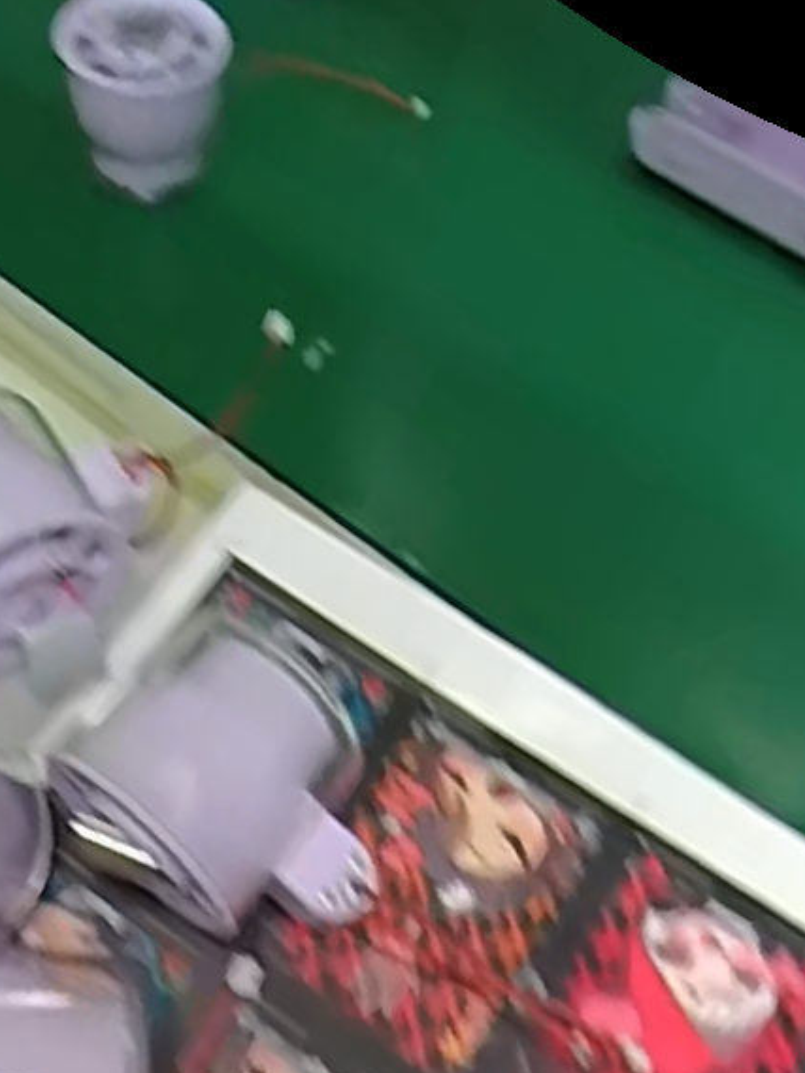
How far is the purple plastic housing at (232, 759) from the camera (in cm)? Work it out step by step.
Opposite edges: (133, 685), (362, 916)
True size: about 7.9 cm
Size in the image = sqrt((362 - 133)^2 + (916 - 685)^2) = 325 px
Focal length: about 1220 px
Depth = focal length * true size / size in the image = 1220 * 7.9 / 325 = 29.7 cm
